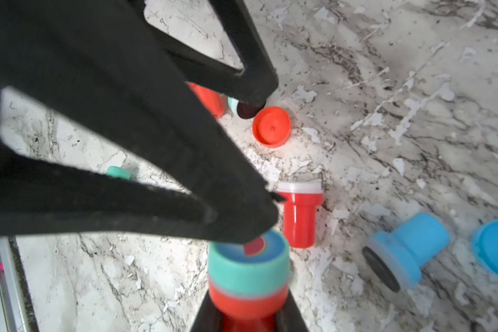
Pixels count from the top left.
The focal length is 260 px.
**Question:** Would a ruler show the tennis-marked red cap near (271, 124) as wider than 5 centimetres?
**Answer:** no

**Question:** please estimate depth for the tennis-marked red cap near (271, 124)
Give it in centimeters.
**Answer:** 17.8 centimetres

